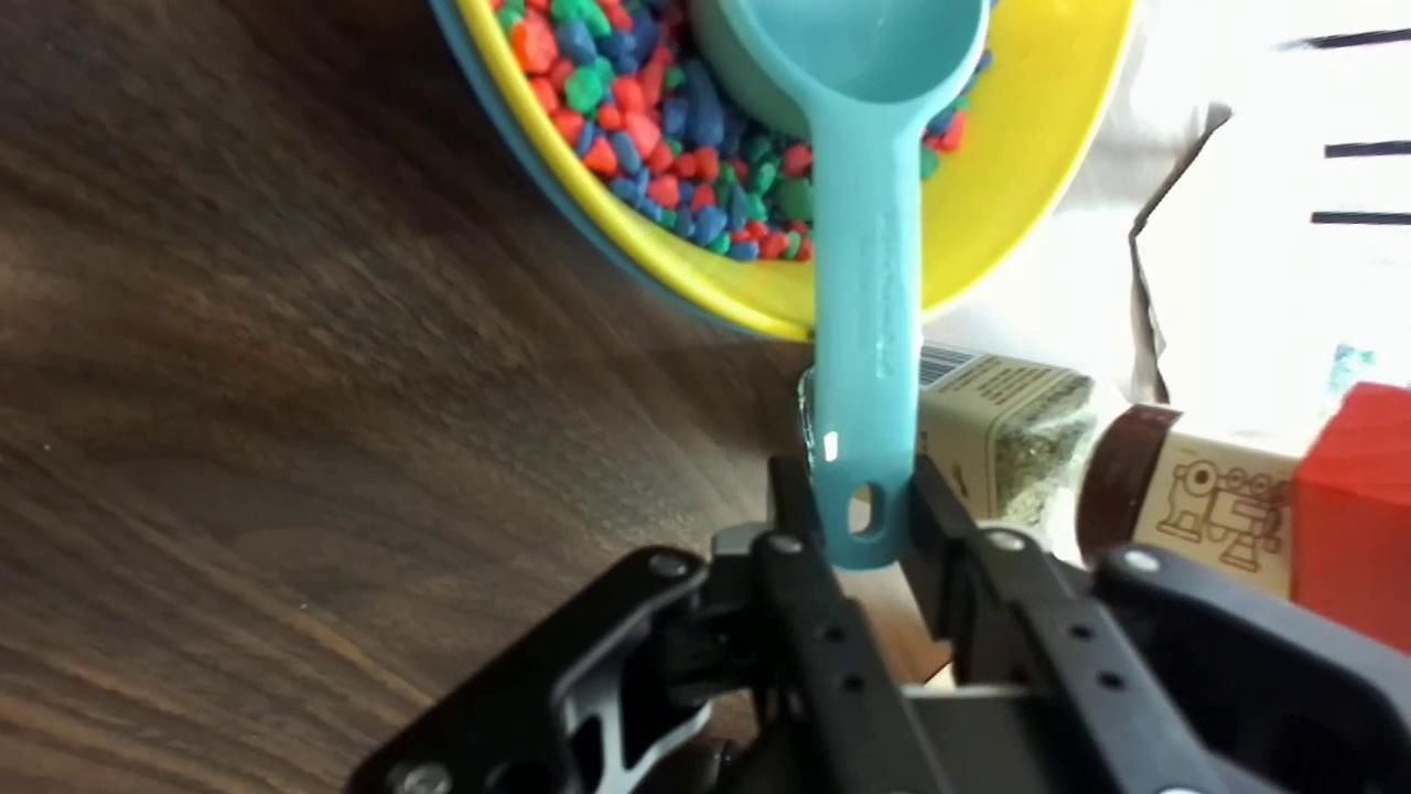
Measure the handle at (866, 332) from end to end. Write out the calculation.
Actual span ≈ 8.6 cm
Edge pixels: (866, 107), (866, 568)
Apparent span = 568 − 107 = 461 px
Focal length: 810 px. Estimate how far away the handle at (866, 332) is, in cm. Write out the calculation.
Distance = focal length × actual span ÷ apparent span = 810 × 8.6 ÷ 461 = 15.1 cm
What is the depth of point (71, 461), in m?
0.146
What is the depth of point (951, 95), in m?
0.156
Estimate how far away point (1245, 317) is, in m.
0.494
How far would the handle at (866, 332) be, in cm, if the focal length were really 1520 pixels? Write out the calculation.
Distance = focal length × actual span ÷ apparent span = 1520 × 8.6 ÷ 461 = 28.4 cm
